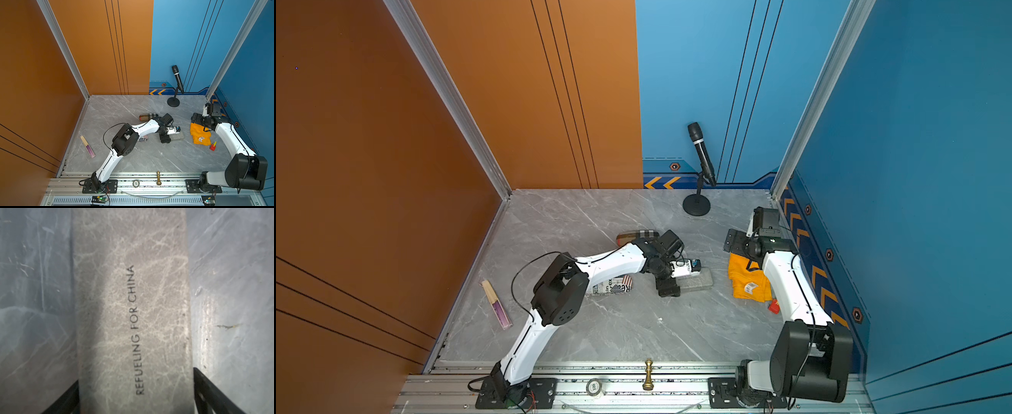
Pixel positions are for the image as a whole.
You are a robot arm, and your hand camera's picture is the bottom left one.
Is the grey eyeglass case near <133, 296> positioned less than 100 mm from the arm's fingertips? Yes.
